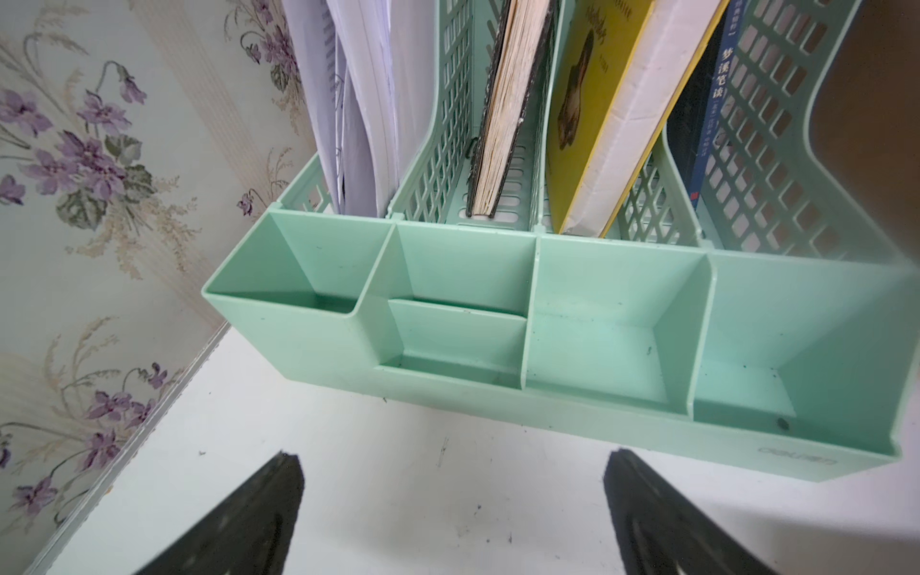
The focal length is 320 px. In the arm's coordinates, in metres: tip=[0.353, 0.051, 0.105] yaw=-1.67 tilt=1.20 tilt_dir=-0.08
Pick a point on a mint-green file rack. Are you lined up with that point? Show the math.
Mint-green file rack: at (498, 398)
Where the gripper would land if lowered vertically: (466, 521)
Gap right in the image ≈ 0.019 m
Gap up in the image ≈ 0.047 m
Image right, in the arm's axes = (cos(yaw), sin(yaw)) = (cos(-1.67), sin(-1.67)) = (-0.099, -0.995)
Image up, in the arm's axes = (-sin(yaw), cos(yaw)) = (0.995, -0.099)
Move = gap right × image right + gap up × image up = 0.019 × (-0.099, -0.995) + 0.047 × (0.995, -0.099) = (0.045, -0.024) m
New position = tip + move = (0.353, 0.051) + (0.045, -0.024) = (0.398, 0.027) m
Length of the move = √(0.045² + (-0.024)²) = 0.051 m
Lined up (within 0.02 m)? 0.051 ≥ 0.02, so no
